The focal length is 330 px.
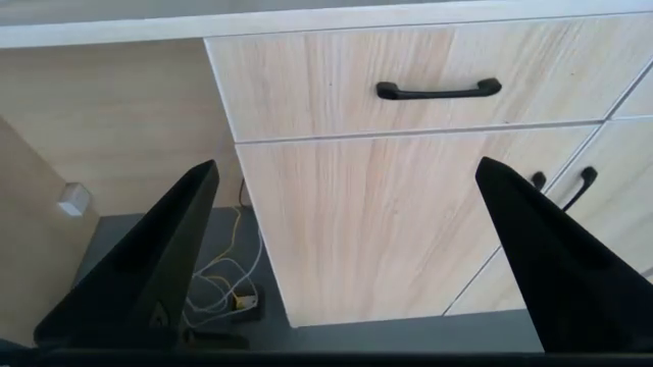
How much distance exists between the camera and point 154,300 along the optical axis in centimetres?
7.3

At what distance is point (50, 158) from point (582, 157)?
141.6 centimetres

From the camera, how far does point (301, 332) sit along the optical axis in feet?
3.347

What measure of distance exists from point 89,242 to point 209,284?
50.8 cm

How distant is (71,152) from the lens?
1.079 metres

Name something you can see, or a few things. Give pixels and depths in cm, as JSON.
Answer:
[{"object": "drawers", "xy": [408, 92], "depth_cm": 35.0}]

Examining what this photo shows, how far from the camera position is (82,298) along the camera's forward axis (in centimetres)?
6.6

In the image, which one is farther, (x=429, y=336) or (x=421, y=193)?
(x=429, y=336)

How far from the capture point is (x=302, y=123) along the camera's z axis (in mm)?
382

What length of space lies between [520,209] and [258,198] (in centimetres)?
43.8

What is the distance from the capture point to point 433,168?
1.603 ft

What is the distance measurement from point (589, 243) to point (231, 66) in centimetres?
30.1

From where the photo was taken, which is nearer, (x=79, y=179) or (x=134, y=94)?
(x=134, y=94)

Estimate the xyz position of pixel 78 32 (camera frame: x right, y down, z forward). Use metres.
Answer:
(-0.197, -0.123, 0.267)

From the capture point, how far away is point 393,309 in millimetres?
1025

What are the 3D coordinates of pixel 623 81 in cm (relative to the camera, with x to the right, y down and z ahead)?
(35.1, -12.3, 38.9)

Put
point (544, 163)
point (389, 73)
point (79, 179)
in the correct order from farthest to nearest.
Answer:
point (79, 179) > point (544, 163) > point (389, 73)

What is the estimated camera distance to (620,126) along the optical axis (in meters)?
0.464
